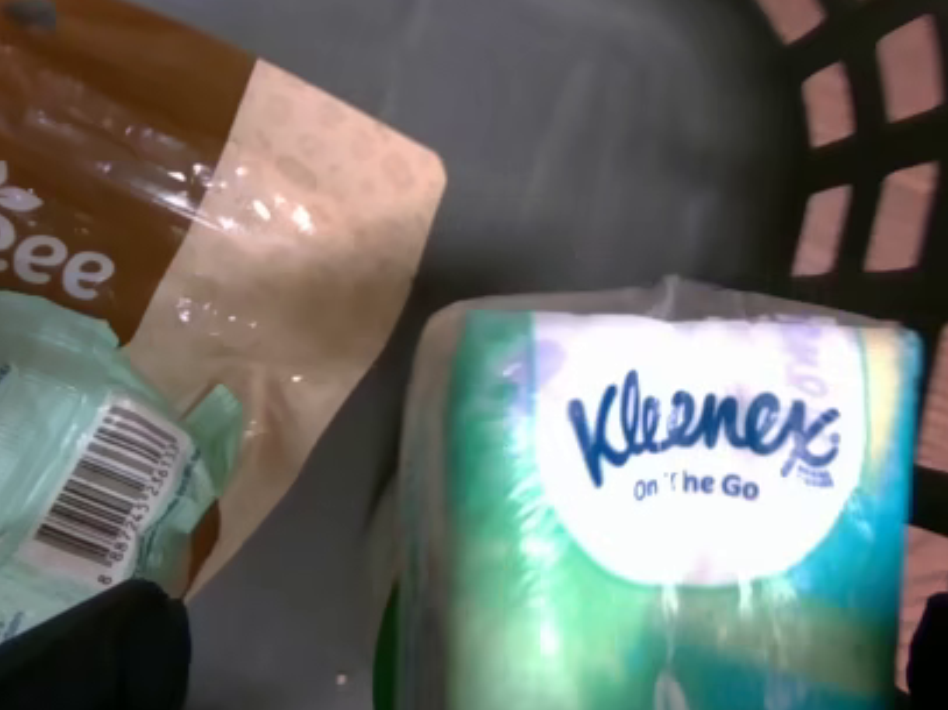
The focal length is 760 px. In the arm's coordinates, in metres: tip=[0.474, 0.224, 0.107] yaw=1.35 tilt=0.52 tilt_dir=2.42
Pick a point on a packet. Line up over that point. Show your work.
Packet: pixel (10, 485)
Where the gripper would land: (535, 626)
Gap right in the image ~ -0.073 m
Gap up in the image ~ 0.014 m
Image right, in the arm's axes = (cos(yaw), sin(yaw)) = (cos(1.35), sin(1.35)) = (0.219, 0.976)
Image up, in the arm's axes = (-sin(yaw), cos(yaw)) = (-0.976, 0.219)
Move = gap right * image right + gap up * image up = -0.073 * (0.219, 0.976) + 0.014 * (-0.976, 0.219) = (-0.030, -0.068) m
New position = tip + move = (0.474, 0.224) + (-0.030, -0.068) = (0.444, 0.156) m
Length of the move = sqrt((-0.030)**2 + (-0.068)**2) = 0.074 m
Lined up before moving (within 0.02 m)? 0.074 >= 0.02, so no
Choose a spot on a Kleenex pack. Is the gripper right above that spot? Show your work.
Kleenex pack: pixel (658, 452)
Where the gripper would land: (535, 626)
Gap right in the image ~ 0.002 m
Gap up in the image ~ 0.026 m
Image right, in the arm's axes = (cos(yaw), sin(yaw)) = (cos(1.35), sin(1.35)) = (0.219, 0.976)
Image up, in the arm's axes = (-sin(yaw), cos(yaw)) = (-0.976, 0.219)
Move = gap right * image right + gap up * image up = 0.002 * (0.219, 0.976) + 0.026 * (-0.976, 0.219) = (-0.025, 0.008) m
New position = tip + move = (0.474, 0.224) + (-0.025, 0.008) = (0.449, 0.232) m
Length of the move = sqrt((-0.025)**2 + 0.008**2) = 0.026 m
Lined up (within 0.02 m)? 0.026 >= 0.02, so no
